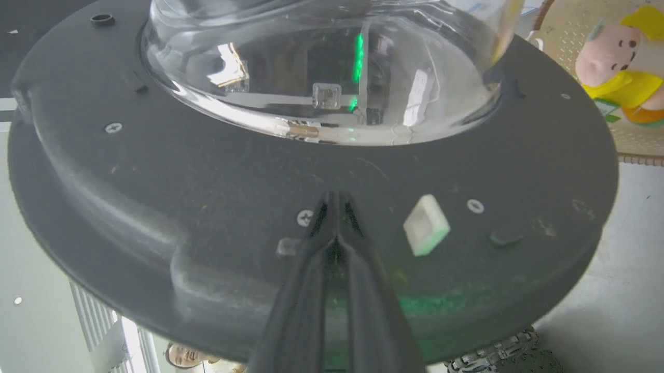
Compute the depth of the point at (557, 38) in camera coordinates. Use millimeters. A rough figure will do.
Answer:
It's about 367 millimetres away.
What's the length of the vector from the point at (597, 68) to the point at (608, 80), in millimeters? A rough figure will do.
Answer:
Around 19 millimetres.
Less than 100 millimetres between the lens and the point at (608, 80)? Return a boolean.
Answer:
false
